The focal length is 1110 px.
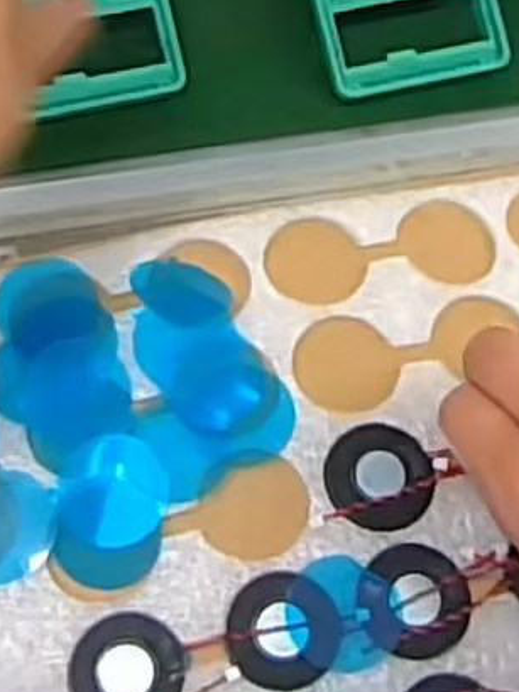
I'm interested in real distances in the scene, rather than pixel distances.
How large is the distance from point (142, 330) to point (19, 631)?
10.2cm

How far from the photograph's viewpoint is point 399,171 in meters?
0.470

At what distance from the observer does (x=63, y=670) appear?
0.331 m

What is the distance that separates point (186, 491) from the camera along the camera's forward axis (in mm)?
350

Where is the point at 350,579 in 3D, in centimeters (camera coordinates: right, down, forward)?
(2.8, 7.1, 34.1)

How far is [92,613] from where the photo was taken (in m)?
0.336

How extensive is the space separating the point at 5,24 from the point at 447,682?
22.6cm

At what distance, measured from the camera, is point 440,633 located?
33.7cm

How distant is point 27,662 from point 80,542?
0.126 ft

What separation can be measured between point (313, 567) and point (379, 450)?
0.141 feet

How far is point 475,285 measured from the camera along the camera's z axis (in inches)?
15.19

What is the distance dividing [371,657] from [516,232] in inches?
6.28

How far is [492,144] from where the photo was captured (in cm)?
47.9

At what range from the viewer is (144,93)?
1.541 ft

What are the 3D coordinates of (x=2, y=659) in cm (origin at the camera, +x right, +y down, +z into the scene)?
(-7.7, 9.3, 33.0)

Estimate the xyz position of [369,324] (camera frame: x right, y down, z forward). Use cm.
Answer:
(3.7, -0.8, 37.6)

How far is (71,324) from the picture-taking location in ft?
1.204
